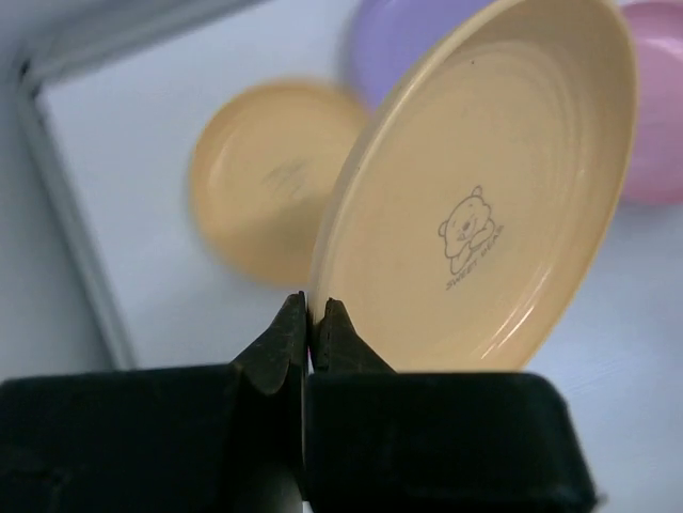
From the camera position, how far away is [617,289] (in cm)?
41.7

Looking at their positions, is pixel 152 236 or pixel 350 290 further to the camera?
pixel 152 236

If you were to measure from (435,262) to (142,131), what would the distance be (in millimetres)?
367

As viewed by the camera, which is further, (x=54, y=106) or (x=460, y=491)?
(x=54, y=106)

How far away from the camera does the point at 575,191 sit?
0.719 ft

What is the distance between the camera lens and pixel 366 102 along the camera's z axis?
16.27 inches

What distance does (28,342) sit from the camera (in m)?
0.400

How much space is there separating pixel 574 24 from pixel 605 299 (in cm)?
33.9

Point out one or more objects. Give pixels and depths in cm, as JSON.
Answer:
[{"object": "tilted yellow plate", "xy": [480, 203], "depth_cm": 18.6}]

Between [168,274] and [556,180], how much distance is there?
35.8cm

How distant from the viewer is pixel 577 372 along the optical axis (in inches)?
16.33

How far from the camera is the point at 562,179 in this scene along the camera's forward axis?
212mm

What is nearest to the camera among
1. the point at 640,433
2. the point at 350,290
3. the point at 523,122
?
the point at 350,290

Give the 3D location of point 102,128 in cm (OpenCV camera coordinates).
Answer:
(-24.8, -13.1, 42.3)

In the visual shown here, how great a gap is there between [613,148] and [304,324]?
0.610ft

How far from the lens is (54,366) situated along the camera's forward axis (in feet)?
1.368

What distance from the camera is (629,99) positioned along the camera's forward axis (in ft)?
0.624

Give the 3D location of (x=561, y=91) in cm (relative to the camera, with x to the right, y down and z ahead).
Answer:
(9.4, -7.2, 18.0)
